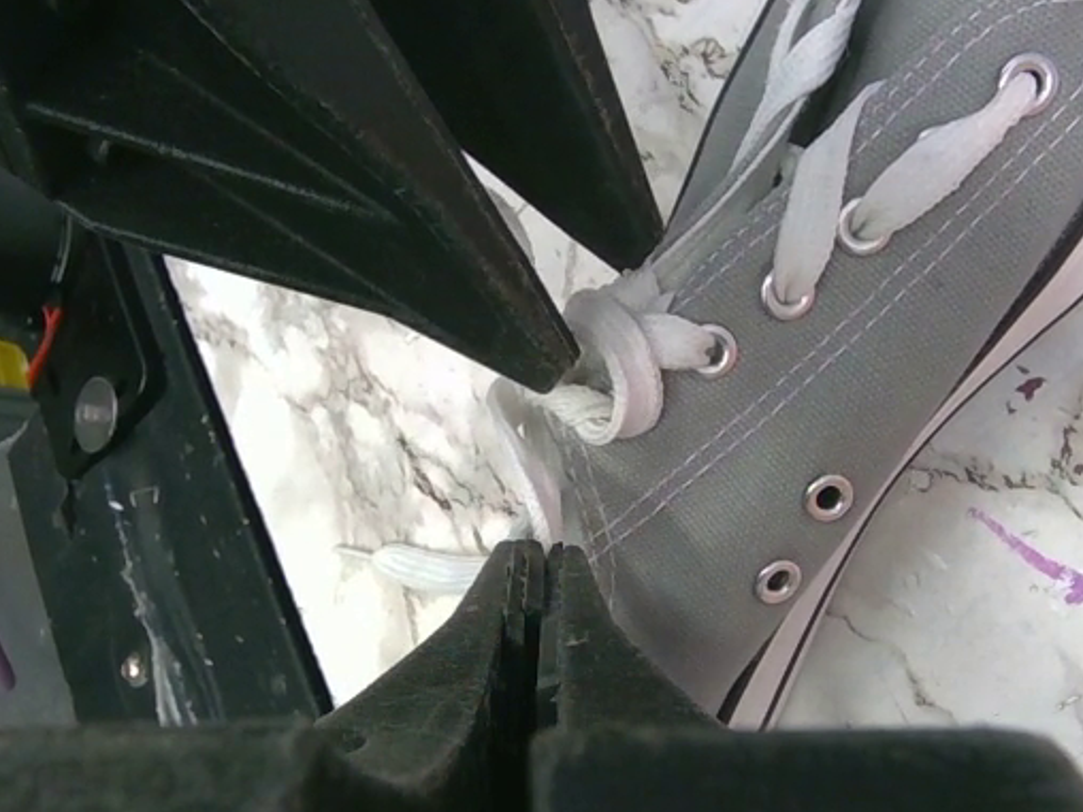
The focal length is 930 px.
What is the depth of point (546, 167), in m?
0.147
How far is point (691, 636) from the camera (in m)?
0.161
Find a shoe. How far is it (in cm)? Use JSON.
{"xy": [985, 86], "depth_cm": 14.5}
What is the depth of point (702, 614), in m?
0.160
